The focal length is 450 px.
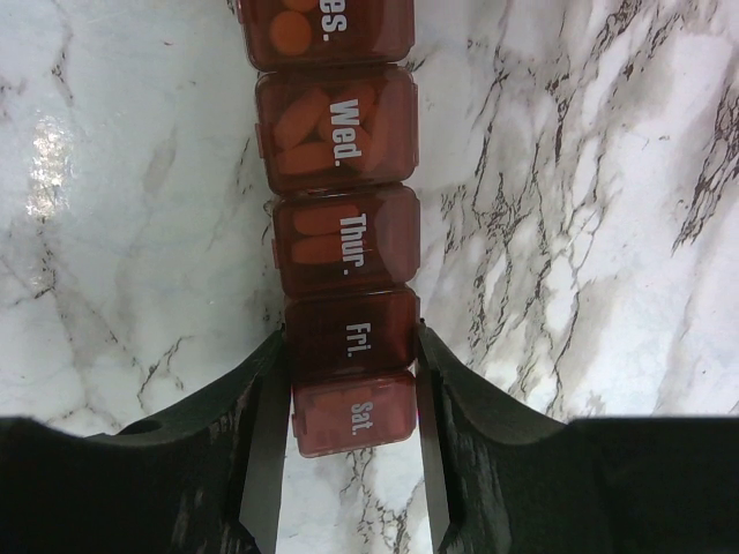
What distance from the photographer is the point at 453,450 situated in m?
0.079

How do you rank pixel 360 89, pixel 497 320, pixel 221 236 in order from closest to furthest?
1. pixel 360 89
2. pixel 221 236
3. pixel 497 320

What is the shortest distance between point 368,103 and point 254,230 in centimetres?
5.2

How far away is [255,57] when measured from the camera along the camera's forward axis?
0.103 meters

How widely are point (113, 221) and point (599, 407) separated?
21.3cm

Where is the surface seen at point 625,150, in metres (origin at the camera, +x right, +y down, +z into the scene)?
(0.091, -0.046, 0.162)

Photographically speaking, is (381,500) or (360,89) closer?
(360,89)

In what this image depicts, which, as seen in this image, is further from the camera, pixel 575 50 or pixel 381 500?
pixel 381 500

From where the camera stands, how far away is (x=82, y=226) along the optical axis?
0.407 ft

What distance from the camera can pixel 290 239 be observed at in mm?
118

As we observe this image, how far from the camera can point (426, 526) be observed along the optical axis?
0.689 feet

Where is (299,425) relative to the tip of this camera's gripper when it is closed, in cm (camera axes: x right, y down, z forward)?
(-1.6, 2.5, -1.2)

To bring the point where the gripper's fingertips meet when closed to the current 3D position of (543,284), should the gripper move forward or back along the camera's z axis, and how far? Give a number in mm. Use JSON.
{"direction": "forward", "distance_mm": 25}

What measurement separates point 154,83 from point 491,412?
0.113 m

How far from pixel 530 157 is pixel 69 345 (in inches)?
6.22

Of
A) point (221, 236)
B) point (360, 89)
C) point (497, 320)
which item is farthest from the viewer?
point (497, 320)

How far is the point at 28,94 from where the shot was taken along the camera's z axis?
11.0 cm

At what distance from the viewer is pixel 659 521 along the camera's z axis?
0.030 m

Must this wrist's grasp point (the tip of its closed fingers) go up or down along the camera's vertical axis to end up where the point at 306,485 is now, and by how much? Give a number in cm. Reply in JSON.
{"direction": "down", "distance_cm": 6.3}

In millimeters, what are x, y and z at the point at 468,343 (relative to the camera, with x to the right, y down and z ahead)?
(37, 25, 175)

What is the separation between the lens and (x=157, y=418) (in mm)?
79

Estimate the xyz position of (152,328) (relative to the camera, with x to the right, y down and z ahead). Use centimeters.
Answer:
(-6.8, 1.5, 14.0)

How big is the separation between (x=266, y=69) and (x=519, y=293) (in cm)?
11.9

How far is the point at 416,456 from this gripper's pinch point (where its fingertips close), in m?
0.073

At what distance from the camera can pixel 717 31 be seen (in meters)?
0.154

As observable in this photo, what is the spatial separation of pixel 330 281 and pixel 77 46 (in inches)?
3.33
